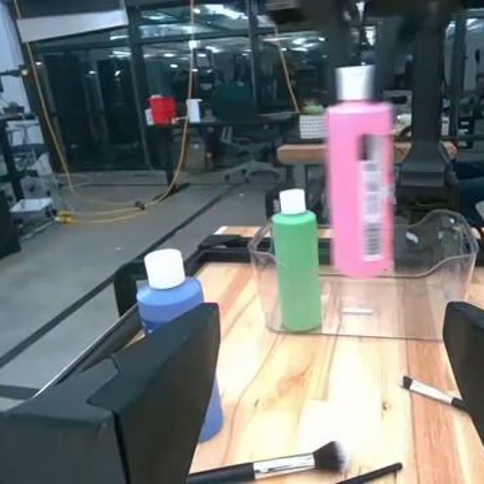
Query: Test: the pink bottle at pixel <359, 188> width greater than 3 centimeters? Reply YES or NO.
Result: YES
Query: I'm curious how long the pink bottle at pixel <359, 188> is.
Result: Approx. 16.3 centimeters
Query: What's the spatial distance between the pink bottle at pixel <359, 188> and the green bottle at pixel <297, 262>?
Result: Approx. 16.5 centimeters
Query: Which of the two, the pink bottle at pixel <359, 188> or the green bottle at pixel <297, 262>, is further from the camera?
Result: The green bottle
